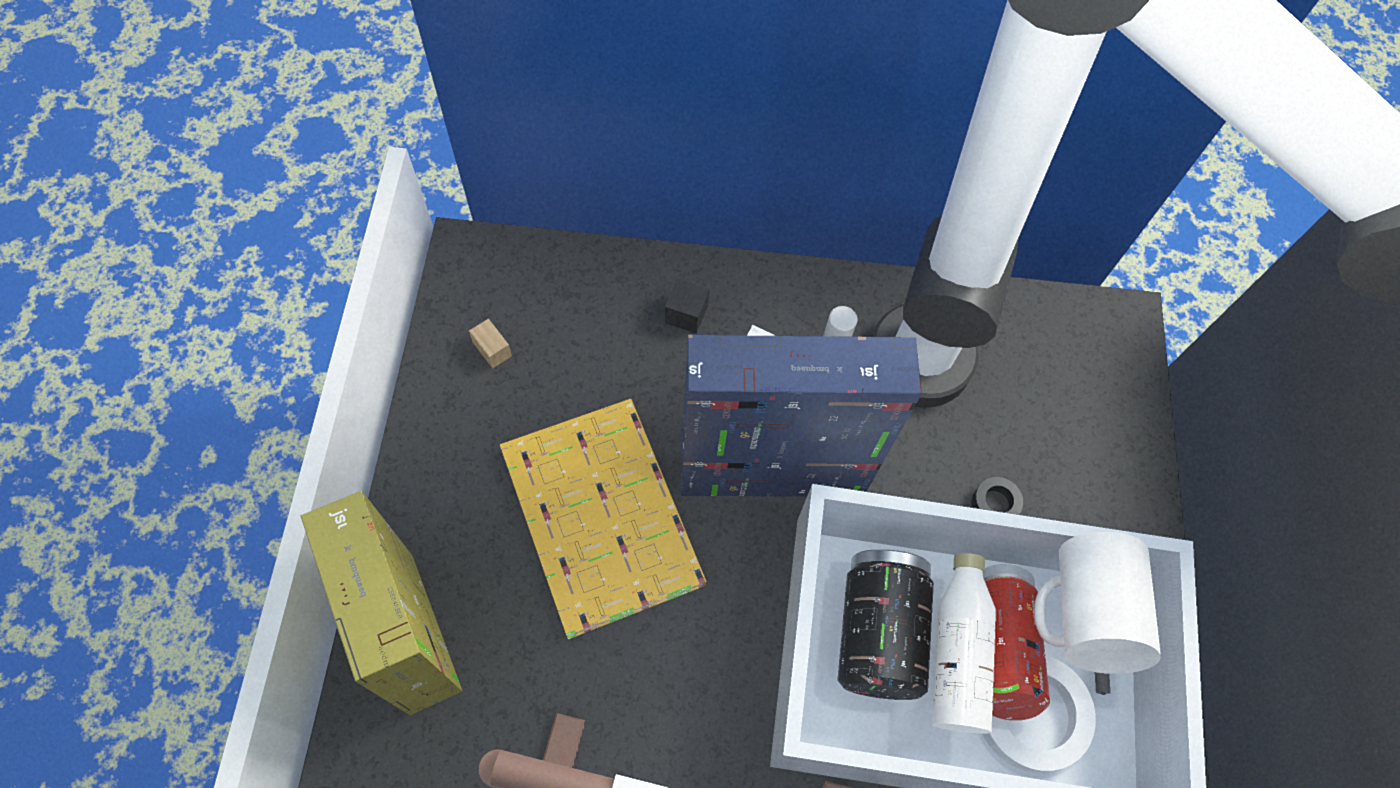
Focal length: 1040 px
how far away is the book at column 601, row 518 from the camera in this shot
Answer in a sentence.

The distance from the camera to the book at column 601, row 518 comes out to 113 cm.

Estimate how far the block at column 686, row 305 lies from the book at column 601, row 518 in the physical scene. Answer in a sentence.

Going straight from the book at column 601, row 518 to the block at column 686, row 305 covers 27 cm.

How far is the block at column 686, row 305 from where the picture was taken? Answer in a sentence.

From the lens, the block at column 686, row 305 is about 121 cm away.

Check whether the distance from the camera to the box at column 792, row 411 is below 200 cm.

yep

Which of these is closer to the viewer: point column 223, row 526 or point column 963, row 743? Answer in a sentence.

In the comparison between point column 223, row 526 and point column 963, row 743, the closer to the camera is point column 963, row 743.

